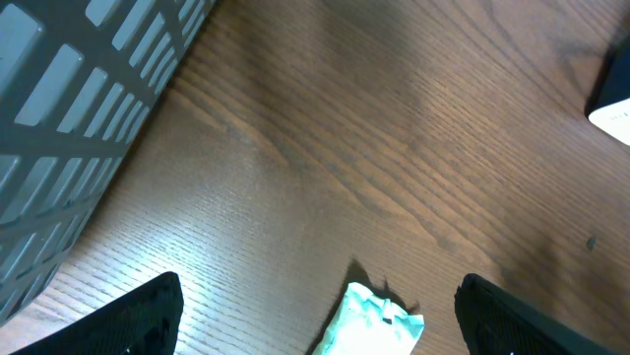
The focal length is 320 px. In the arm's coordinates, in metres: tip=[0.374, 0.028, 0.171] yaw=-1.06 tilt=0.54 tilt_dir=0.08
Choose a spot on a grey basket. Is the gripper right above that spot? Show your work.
Grey basket: at (93, 52)
Going straight down, the gripper lands at: (263, 222)
Error right in the image: about -0.070 m
Error up in the image: about 0.075 m
Image right, in the arm's axes = (cos(yaw), sin(yaw)) = (cos(-1.06), sin(-1.06)) = (0.489, -0.872)
Image up, in the arm's axes = (-sin(yaw), cos(yaw)) = (0.872, 0.489)
Move = error right * image right + error up * image up = -0.070 * (0.489, -0.872) + 0.075 * (0.872, 0.489) = (0.031, 0.098) m
Target = tip + move = (0.374, 0.028) + (0.031, 0.098) = (0.405, 0.126) m
Distance to move = sqrt(0.031^2 + 0.098^2) = 0.103 m
Lined up (within 0.02 m)? 0.103 >= 0.02, so no
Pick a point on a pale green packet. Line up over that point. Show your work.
Pale green packet: at (372, 328)
Going straight down, the gripper lands at: (263, 222)
Error right in the image: about 0.089 m
Error up in the image: about -0.087 m
Image right, in the arm's axes = (cos(yaw), sin(yaw)) = (cos(-1.06), sin(-1.06)) = (0.489, -0.872)
Image up, in the arm's axes = (-sin(yaw), cos(yaw)) = (0.872, 0.489)
Move = error right * image right + error up * image up = 0.089 * (0.489, -0.872) + (-0.087) * (0.872, 0.489) = (-0.032, -0.120) m
Target = tip + move = (0.374, 0.028) + (-0.032, -0.120) = (0.342, -0.092) m
Distance to move = sqrt((-0.032)^2 + (-0.120)^2) = 0.124 m
Lined up before the move (within 0.02 m)? 0.124 >= 0.02, so no
